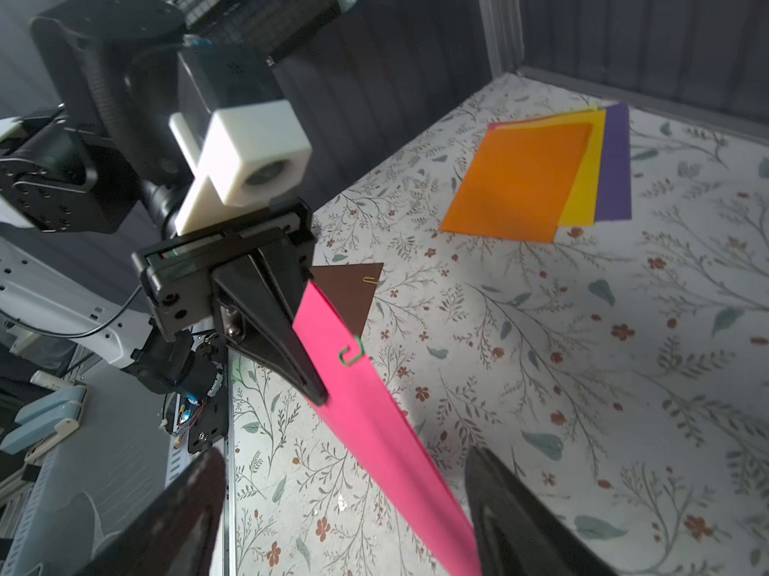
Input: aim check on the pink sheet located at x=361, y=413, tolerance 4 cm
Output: yes
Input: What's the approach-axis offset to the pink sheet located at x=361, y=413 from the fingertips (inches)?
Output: Something like 1.7 in.
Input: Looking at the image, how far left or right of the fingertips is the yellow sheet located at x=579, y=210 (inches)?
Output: About 11.0 in to the right, I think.
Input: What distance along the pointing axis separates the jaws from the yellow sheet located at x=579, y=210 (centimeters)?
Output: Roughly 32.9 cm.
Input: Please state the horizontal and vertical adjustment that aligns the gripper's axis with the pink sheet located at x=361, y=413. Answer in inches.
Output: Shift 0.2 in to the right and 1.0 in down.
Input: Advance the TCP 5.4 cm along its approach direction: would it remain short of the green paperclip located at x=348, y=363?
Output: no
